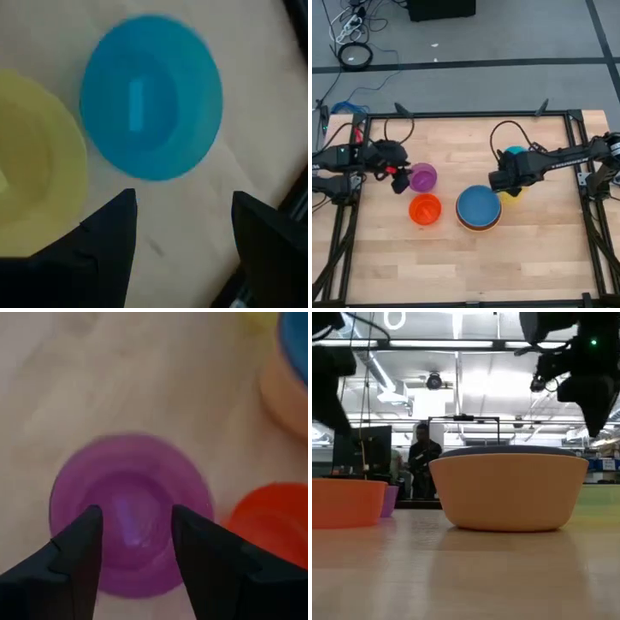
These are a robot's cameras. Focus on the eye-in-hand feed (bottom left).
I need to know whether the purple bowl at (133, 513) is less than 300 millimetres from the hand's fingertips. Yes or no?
yes
